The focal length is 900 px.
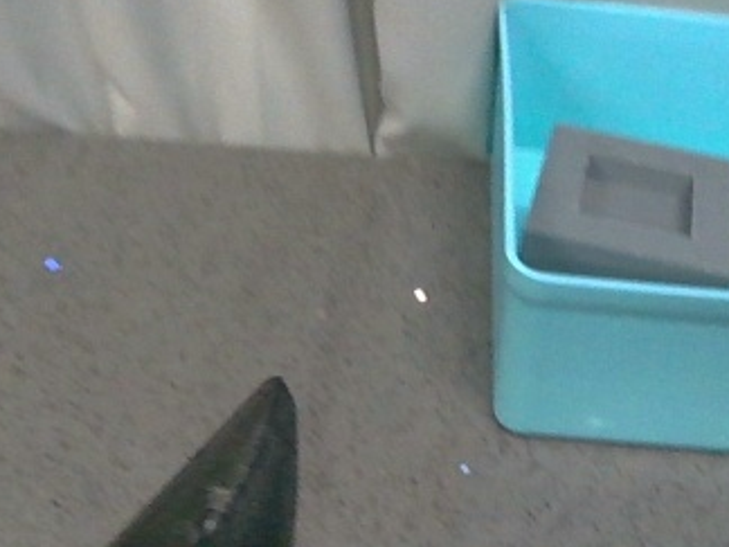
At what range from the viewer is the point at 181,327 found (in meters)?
0.438

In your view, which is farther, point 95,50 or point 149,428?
point 95,50

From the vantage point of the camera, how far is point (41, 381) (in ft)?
1.345

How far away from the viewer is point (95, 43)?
52.4 centimetres

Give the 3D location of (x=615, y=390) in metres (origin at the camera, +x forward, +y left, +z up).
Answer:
(0.360, -0.102, -0.048)

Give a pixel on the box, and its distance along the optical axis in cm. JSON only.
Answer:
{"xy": [680, 370], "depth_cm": 34.7}

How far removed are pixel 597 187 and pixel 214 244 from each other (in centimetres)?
20.4

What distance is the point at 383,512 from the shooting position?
0.363 m

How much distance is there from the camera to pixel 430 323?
444 millimetres

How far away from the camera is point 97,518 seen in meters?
0.357

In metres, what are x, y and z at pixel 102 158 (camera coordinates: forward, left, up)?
(0.543, 0.155, 0.068)

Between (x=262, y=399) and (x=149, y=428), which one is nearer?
(x=262, y=399)

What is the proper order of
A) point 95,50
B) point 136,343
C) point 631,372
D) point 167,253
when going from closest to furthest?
point 631,372 → point 136,343 → point 167,253 → point 95,50

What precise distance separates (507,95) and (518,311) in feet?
0.407

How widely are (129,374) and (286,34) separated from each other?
8.39 inches

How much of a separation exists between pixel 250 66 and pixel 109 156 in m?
0.101

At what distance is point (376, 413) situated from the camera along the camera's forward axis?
1.316 ft

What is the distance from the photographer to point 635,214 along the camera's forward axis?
39.2cm
